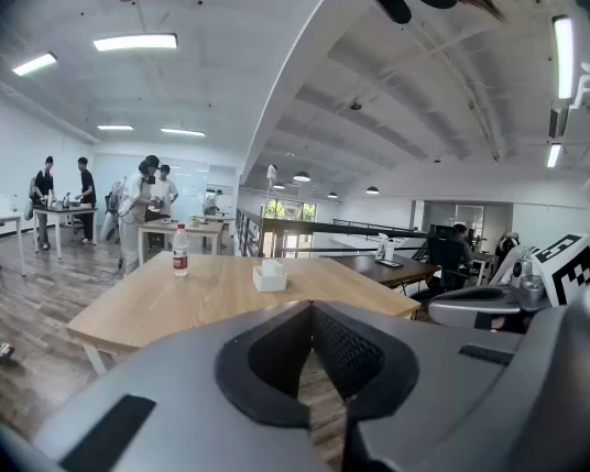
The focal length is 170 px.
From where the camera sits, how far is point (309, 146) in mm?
4848

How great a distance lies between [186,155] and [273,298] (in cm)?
563.2

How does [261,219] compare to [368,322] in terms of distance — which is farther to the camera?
[261,219]

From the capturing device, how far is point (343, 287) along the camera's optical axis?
76.6 centimetres

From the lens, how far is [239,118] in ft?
12.549

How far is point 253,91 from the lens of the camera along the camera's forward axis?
9.284 ft

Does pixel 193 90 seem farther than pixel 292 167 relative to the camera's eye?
No

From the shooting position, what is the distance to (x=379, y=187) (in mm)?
5699

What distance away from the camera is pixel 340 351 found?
0.235 ft

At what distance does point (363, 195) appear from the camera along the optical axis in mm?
6099

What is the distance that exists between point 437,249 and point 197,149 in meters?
6.375

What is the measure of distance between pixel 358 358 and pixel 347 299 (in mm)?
648

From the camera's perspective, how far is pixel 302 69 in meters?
0.901

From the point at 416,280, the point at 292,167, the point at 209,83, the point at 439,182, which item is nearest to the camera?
the point at 416,280

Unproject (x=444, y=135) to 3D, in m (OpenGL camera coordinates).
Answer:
(3.689, 2.468, -2.739)

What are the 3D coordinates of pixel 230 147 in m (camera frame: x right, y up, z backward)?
(-2.206, 2.885, -4.983)

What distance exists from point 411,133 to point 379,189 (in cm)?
265.4

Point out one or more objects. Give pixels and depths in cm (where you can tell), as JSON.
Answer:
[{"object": "tissue holder", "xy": [271, 277], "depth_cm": 65.3}, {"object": "water bottle", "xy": [182, 250]}]
